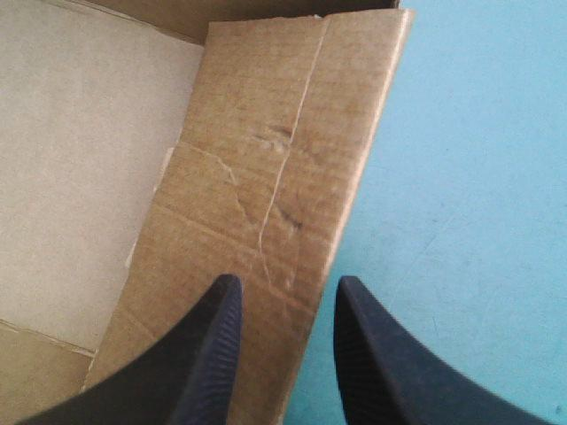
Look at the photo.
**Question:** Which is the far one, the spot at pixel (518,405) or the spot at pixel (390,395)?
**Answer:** the spot at pixel (518,405)

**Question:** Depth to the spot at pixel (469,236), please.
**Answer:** 238 mm

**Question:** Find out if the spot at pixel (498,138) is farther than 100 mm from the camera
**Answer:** yes

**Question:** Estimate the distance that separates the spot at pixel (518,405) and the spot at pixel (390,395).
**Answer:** 213 mm

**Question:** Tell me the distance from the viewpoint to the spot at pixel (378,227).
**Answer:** 240 mm

